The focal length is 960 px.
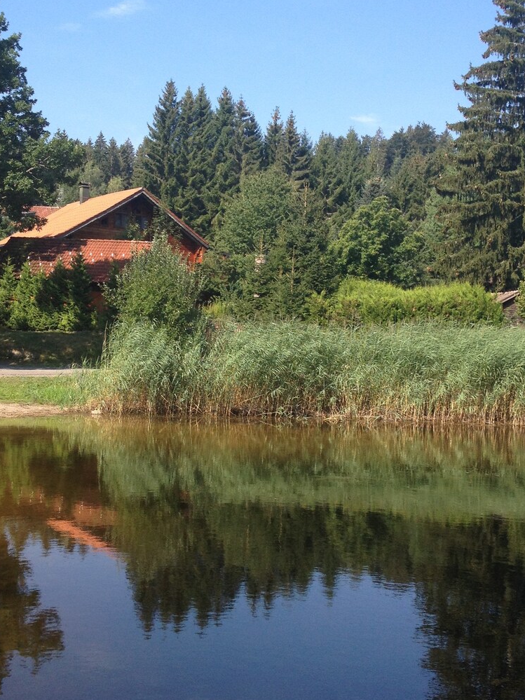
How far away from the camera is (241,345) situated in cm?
2209

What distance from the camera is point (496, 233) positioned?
4832 cm

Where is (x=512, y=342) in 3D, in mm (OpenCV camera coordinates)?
(5870, -177, 22772)

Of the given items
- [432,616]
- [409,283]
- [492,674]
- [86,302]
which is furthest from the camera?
[409,283]

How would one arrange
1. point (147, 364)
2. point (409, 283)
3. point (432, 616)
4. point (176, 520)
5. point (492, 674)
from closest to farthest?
1. point (492, 674)
2. point (432, 616)
3. point (176, 520)
4. point (147, 364)
5. point (409, 283)

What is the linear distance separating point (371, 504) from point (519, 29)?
1700 inches

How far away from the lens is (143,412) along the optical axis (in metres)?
21.7

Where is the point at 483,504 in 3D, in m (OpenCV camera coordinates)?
(3.23, 2.26, 14.09)

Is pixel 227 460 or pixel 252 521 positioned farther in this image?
pixel 227 460

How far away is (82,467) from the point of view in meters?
15.6

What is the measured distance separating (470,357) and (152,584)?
45.2 ft

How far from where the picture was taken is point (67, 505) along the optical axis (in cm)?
1281

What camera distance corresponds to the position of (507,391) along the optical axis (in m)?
22.1

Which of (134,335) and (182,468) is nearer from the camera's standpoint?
(182,468)

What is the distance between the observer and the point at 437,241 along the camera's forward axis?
5783 centimetres

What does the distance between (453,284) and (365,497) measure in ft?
70.2

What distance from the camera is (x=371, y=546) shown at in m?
11.3

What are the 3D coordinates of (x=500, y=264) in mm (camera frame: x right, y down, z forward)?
(11827, -4252, 48363)

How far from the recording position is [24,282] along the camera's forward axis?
38.7m

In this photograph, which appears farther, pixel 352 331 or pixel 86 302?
pixel 86 302

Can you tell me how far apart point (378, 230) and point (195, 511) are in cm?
4055

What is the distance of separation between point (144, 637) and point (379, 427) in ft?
47.0

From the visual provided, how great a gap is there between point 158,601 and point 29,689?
2.37 meters
